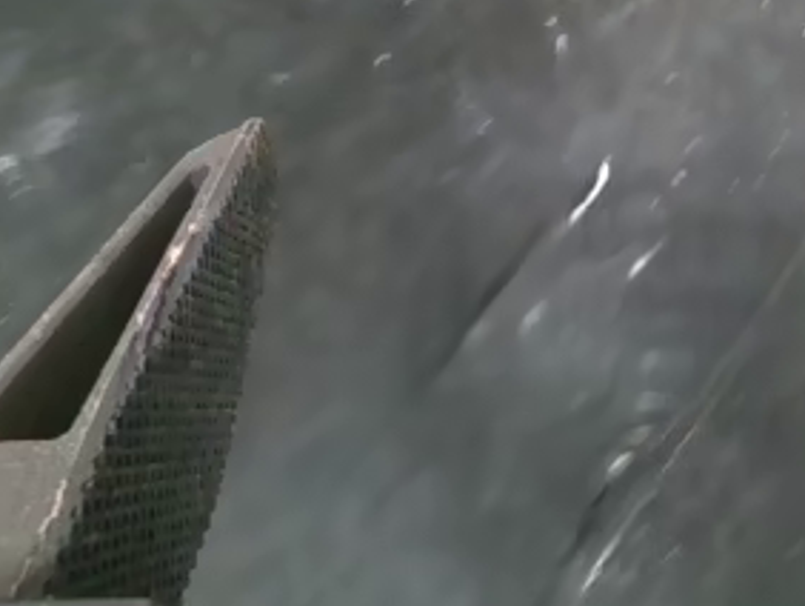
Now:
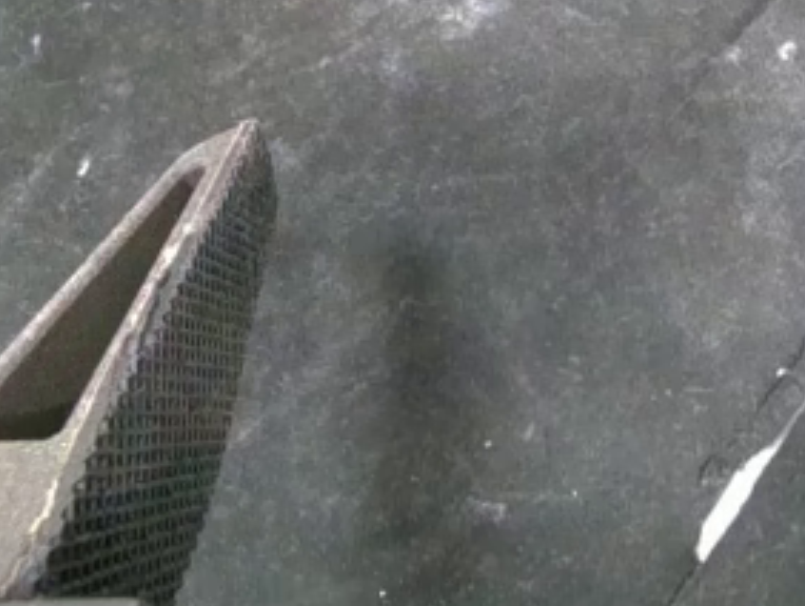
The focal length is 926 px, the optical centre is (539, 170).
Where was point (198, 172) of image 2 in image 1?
on the gripper
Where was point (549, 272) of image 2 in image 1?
[286, 569]
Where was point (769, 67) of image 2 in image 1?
[515, 325]
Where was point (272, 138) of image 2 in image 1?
hidden
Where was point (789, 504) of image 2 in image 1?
out of view
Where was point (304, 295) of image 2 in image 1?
out of view
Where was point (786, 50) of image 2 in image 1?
[534, 304]
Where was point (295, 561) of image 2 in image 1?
out of view
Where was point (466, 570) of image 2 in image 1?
out of view
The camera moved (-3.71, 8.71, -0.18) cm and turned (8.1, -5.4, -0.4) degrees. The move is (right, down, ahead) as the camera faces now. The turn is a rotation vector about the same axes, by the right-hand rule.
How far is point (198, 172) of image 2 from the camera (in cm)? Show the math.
Same point in image 1: it moves with the camera, so can't triangulate
Depth ≈ 10.4 cm
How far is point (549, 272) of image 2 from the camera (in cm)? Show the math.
Same point in image 1: (286, 569)
Lens distortion: small
Without the rotation = (286, 569) rotated by (-8.1, 5.4, 0.4) degrees = (359, 723)
Disparity in y = 723 − 272 = 451 px
Pixels from centre = 723 − 170 = 553 px
Depth = (focal length × move down − pixels from centre × move ahead) / disparity = (926 × 8.71 − 553 × (-0.18)) / 451 = (8065.46 − (-99.54)) / 451 = 8165 / 451 = 18.1 cm
